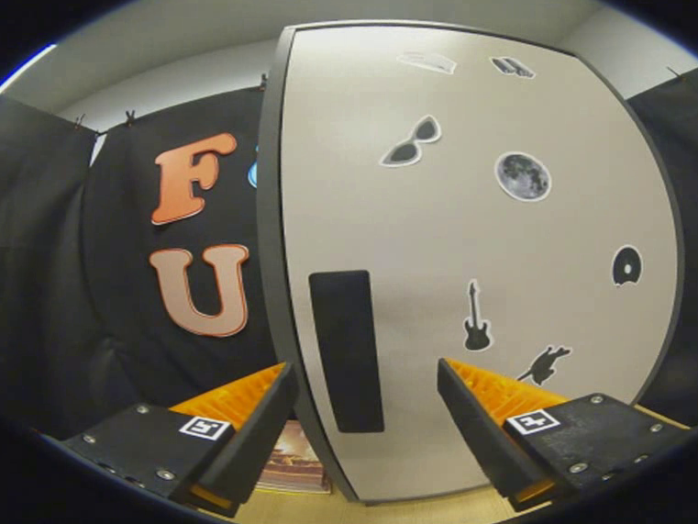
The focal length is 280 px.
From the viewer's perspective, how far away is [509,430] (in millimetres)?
62

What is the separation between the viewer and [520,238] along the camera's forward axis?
0.538ft

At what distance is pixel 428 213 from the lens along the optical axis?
169 mm

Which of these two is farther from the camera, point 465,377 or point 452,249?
point 452,249

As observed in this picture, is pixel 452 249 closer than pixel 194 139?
Yes

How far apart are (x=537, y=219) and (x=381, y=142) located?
0.126 m

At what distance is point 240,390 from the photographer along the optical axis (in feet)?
0.353

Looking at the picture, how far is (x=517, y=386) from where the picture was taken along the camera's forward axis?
0.095 metres

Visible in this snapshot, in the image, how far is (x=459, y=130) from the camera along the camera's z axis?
162mm

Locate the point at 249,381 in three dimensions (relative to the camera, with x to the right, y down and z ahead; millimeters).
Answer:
(-49, 66, 117)

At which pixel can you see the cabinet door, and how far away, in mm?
(478, 265), 169 mm

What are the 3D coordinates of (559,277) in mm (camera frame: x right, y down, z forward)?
(157, 12, 162)

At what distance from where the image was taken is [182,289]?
27.32 inches

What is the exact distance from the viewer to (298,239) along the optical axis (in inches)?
6.70

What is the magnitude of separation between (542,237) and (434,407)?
16.6 cm

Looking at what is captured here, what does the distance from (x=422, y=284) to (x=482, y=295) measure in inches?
1.74

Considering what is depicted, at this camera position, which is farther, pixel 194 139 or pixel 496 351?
pixel 194 139

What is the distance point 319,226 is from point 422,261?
0.069m
